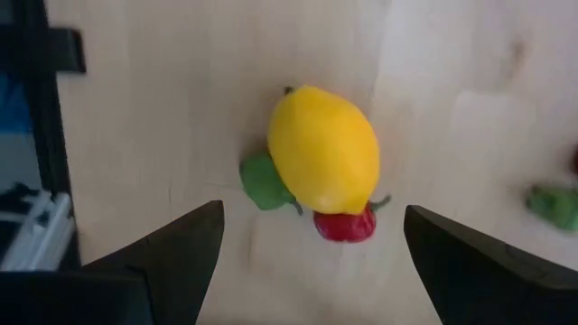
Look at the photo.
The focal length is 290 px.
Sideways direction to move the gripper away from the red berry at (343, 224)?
left
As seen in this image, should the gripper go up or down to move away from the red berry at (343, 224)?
up
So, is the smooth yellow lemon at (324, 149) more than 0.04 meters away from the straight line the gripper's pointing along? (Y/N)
N
